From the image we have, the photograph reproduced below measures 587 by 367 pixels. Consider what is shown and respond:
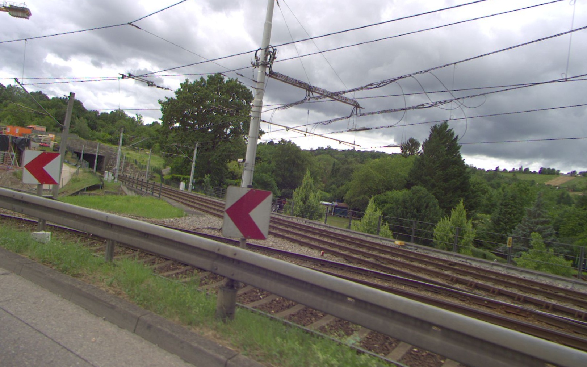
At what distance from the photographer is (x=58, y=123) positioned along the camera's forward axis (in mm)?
19919

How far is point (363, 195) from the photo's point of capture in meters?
62.9

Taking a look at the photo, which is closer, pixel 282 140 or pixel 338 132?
pixel 338 132

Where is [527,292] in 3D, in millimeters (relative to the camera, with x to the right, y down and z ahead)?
(6765, 3041, 10510)

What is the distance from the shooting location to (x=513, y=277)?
12.3 meters

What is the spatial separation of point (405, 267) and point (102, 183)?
4036 centimetres

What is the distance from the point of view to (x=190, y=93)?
56408 mm

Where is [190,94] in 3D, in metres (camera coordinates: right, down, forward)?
(-15.49, -12.82, 53.36)

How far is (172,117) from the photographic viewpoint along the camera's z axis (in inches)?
2305

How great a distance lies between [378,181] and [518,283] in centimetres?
5261

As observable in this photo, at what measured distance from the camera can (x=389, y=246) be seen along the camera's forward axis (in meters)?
16.6

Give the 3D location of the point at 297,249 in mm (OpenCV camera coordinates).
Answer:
(131, 2273, 12894)

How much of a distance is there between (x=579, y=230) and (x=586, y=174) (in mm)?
41252

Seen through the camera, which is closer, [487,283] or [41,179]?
[41,179]

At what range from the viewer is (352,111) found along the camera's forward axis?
18740 mm

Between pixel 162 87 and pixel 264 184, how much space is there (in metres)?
53.8

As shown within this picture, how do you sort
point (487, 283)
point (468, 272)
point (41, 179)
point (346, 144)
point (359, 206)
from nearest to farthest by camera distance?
point (41, 179), point (487, 283), point (468, 272), point (346, 144), point (359, 206)

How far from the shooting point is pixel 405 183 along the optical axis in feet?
217

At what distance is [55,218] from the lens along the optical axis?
5129 mm

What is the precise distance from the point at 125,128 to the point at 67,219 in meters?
43.2

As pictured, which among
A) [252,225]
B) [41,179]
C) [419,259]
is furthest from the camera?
[419,259]

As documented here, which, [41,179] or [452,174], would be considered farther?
[452,174]

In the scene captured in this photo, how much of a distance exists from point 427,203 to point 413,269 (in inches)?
1737
